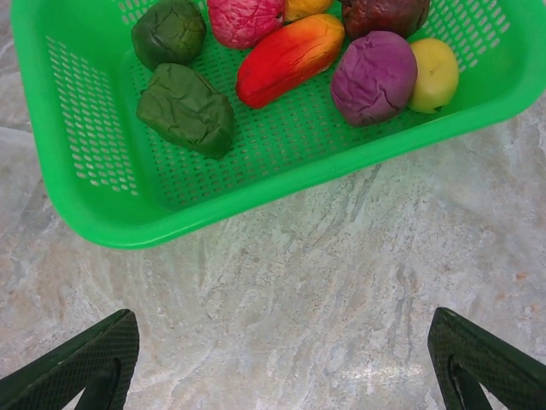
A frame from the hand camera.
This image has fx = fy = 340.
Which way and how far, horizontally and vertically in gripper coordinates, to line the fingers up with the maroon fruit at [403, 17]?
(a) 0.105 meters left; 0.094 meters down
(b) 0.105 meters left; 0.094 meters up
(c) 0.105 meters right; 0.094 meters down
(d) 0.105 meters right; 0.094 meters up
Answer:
(d)
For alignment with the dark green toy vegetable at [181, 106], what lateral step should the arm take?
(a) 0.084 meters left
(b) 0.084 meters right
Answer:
(a)
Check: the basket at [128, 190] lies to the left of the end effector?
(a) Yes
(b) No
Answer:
(a)
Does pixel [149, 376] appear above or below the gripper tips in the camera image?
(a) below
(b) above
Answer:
(a)
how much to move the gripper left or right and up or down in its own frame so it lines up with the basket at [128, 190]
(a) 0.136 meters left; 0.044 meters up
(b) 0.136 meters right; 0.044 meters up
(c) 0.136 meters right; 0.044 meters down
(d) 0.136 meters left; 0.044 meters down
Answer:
(d)
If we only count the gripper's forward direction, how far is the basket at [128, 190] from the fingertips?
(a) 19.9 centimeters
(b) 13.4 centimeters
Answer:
(a)
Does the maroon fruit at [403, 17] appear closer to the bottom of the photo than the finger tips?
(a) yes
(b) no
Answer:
(b)
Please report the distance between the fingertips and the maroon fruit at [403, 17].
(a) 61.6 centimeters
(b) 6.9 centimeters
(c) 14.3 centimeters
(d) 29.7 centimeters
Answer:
(d)
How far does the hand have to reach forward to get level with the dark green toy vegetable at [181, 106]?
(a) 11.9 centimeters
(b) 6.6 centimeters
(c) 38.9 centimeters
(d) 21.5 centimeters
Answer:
(d)
